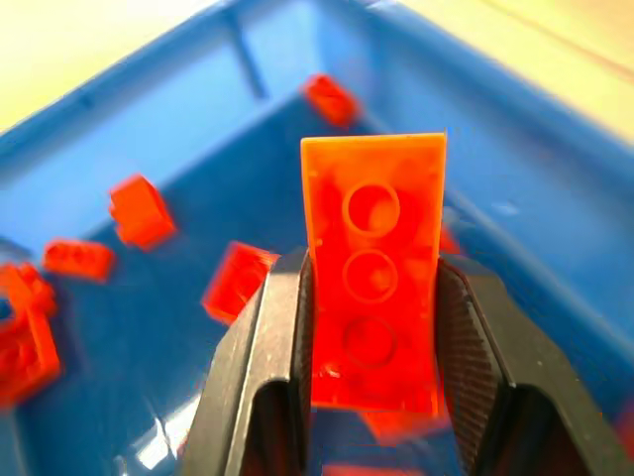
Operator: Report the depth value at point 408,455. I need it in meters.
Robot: 0.12 m
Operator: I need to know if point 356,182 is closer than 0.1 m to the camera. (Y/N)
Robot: Y
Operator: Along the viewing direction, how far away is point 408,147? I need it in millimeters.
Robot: 81 mm
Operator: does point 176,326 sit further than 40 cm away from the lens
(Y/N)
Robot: N
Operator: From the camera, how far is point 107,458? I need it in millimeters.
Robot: 147 mm
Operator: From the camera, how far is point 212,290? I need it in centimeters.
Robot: 16 cm
